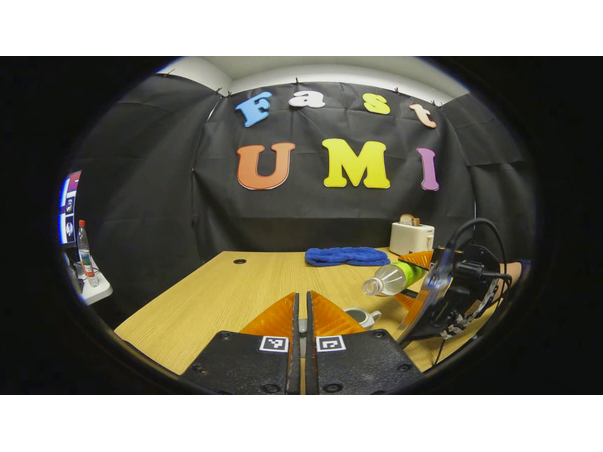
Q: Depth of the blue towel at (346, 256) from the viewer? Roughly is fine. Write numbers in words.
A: Fifty-seven centimetres
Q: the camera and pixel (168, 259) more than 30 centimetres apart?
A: Yes
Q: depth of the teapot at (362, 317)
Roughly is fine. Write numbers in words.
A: Nineteen centimetres
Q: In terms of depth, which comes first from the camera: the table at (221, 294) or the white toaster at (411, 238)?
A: The table
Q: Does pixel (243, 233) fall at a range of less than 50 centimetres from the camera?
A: No
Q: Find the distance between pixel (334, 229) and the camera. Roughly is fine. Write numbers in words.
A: Seventy-two centimetres
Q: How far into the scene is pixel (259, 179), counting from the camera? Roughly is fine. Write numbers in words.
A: Seventy-two centimetres
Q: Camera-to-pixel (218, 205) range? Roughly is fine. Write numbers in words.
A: Seventy-two centimetres
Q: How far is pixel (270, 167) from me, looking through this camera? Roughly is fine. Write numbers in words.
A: Seventy-two centimetres
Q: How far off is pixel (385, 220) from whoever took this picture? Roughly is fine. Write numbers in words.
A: Seventy centimetres
